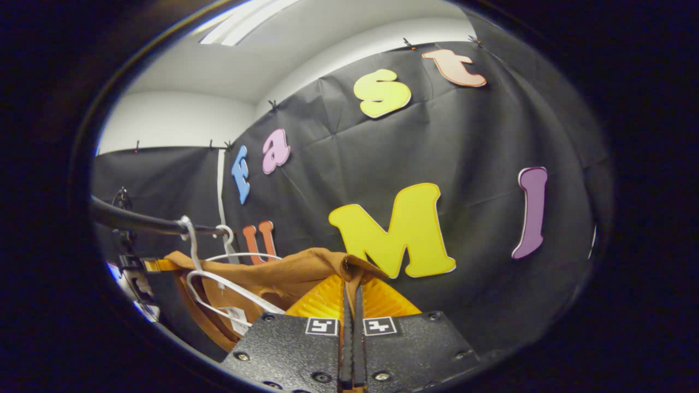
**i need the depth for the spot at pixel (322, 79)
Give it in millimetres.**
654 mm.

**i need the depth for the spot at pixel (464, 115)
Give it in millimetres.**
378 mm.

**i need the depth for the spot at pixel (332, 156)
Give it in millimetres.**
585 mm.

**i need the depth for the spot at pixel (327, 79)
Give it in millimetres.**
641 mm.

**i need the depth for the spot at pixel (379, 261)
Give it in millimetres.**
468 mm.

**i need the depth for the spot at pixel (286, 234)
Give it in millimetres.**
647 mm.

